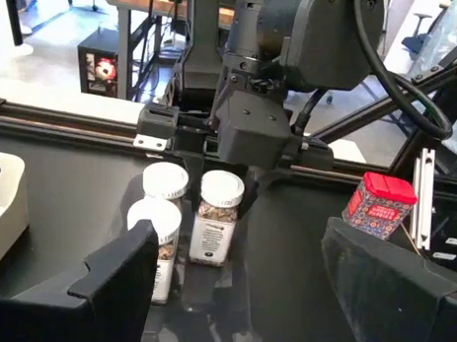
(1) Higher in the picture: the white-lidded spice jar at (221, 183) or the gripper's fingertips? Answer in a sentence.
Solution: In the picture, the white-lidded spice jar at (221, 183) appears higher than the gripper's fingertips.
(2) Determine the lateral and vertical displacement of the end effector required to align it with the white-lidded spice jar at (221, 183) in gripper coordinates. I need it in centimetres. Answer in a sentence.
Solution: The in-plane displacement from the gripper axis to the white-lidded spice jar at (221, 183) amounts to 0.1 centimeters to the right and 5.8 centimeters down.
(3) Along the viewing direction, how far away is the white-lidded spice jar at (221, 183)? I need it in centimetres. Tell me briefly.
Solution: About 32.3 centimeters.
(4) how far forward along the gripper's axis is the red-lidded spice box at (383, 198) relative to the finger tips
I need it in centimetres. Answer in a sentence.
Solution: That'd be 29.2 centimeters.
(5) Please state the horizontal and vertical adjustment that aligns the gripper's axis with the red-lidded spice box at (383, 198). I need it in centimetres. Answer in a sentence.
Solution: Aligning the claw with the red-lidded spice box at (383, 198) in gripper coordinates takes 21.8 centimeters to the right and 11.1 centimeters down.
